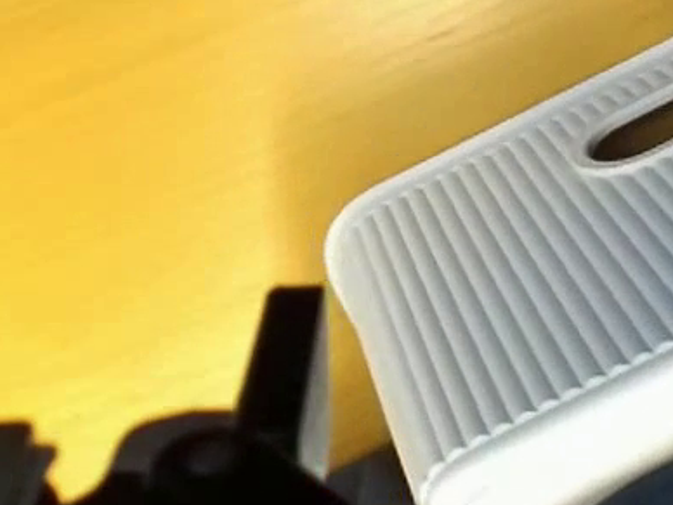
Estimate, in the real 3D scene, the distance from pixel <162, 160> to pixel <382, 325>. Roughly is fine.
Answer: 11 centimeters
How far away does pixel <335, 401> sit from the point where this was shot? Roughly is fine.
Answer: 47 centimeters
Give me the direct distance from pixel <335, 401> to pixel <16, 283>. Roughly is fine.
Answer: 12 centimeters
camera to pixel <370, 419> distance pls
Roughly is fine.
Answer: 47 centimeters
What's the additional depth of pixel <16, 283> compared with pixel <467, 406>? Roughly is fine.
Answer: 14 centimeters
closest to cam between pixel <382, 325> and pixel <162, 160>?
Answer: Pixel <382, 325>
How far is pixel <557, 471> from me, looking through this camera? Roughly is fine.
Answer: 30 centimeters
